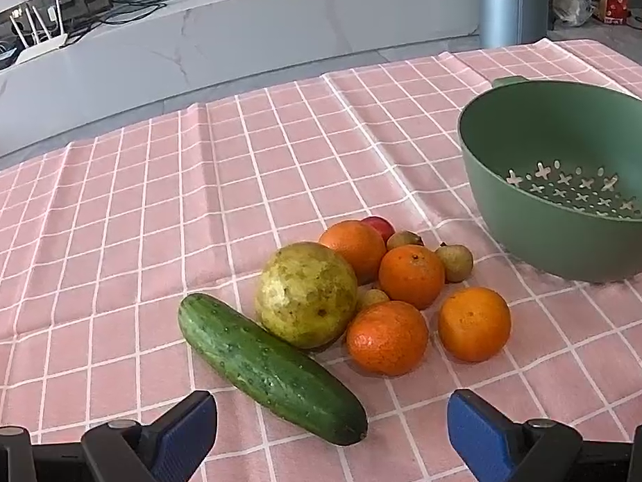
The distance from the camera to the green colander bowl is 412 millimetres.
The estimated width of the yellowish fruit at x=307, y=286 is 58 millimetres.
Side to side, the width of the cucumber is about 36 millimetres.
